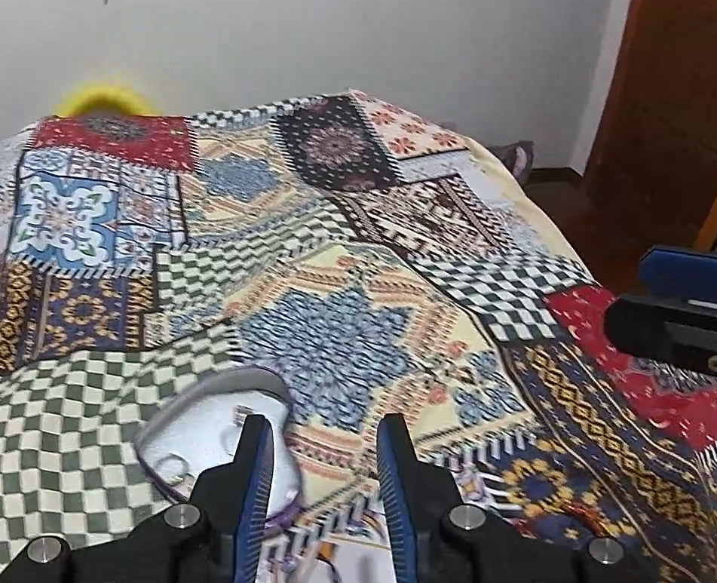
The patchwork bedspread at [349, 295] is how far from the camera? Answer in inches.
14.8 in or so.
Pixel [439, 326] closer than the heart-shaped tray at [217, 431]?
no
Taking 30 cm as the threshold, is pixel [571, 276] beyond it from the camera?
yes
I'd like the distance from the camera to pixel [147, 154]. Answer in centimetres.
The depth is 59.1 cm.
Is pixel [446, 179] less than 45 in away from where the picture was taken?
yes
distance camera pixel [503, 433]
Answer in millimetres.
It's about 268 mm away.
